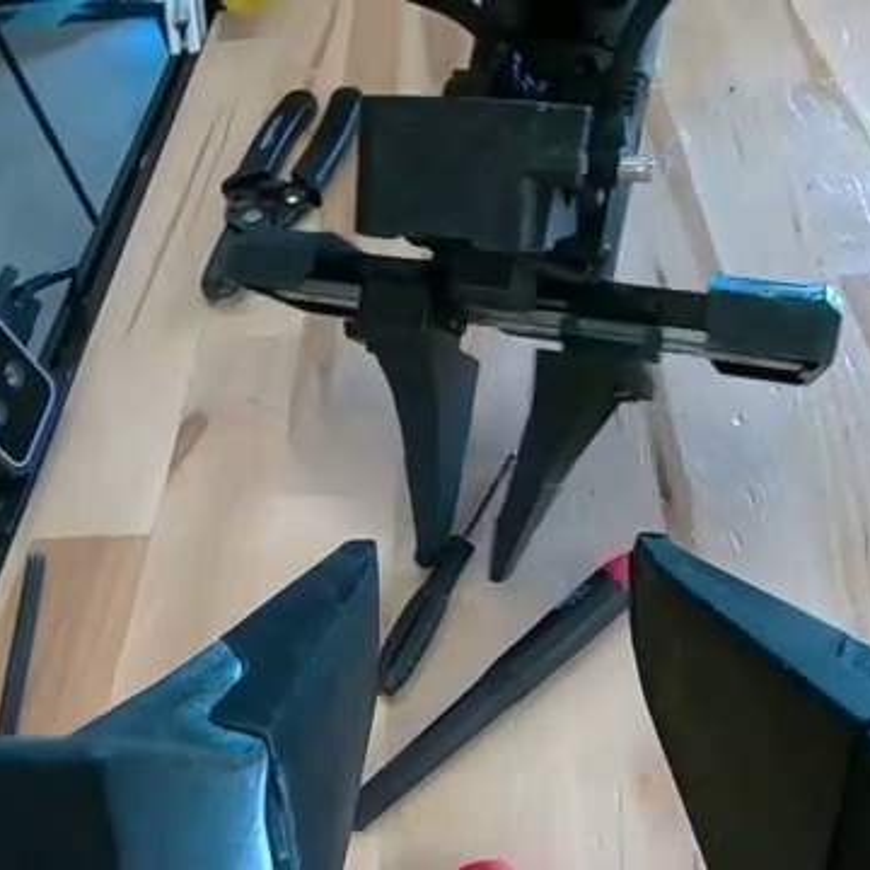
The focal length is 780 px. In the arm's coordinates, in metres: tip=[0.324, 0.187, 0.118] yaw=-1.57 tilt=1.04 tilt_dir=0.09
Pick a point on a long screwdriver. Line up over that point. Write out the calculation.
Long screwdriver: pixel (412, 631)
Spot straight below the gripper: (540, 803)
Error right in the picture ≈ -0.035 m
Error up in the picture ≈ 0.047 m
Picture right, in the arm's axes = (cos(yaw), sin(yaw)) = (cos(-1.57), sin(-1.57)) = (0.001, -1.000)
Picture up, in the arm's axes = (-sin(yaw), cos(yaw)) = (1.000, 0.001)
Move = error right × picture right + error up × picture up = -0.035 × (0.001, -1.000) + 0.047 × (1.000, 0.001) = (0.047, 0.035) m
New position = tip + move = (0.324, 0.187) + (0.047, 0.035) = (0.371, 0.222) m
Distance to move = √(0.047² + 0.035²) = 0.059 m
Already lined up (within 0.02 m)? 0.059 ≥ 0.02, so no
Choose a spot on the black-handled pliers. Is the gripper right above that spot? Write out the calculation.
Black-handled pliers: pixel (271, 201)
Spot straight below the gripper: (540, 803)
Error right in the picture ≈ -0.109 m
Error up in the picture ≈ 0.269 m
Picture right, in the arm's axes = (cos(yaw), sin(yaw)) = (cos(-1.57), sin(-1.57)) = (0.001, -1.000)
Picture up, in the arm's axes = (-sin(yaw), cos(yaw)) = (1.000, 0.001)
Move = error right × picture right + error up × picture up = -0.109 × (0.001, -1.000) + 0.269 × (1.000, 0.001) = (0.269, 0.109) m
New position = tip + move = (0.324, 0.187) + (0.269, 0.109) = (0.593, 0.296) m
Distance to move = √(0.269² + 0.109²) = 0.290 m
Lined up (within 0.02 m)? 0.290 ≥ 0.02, so no
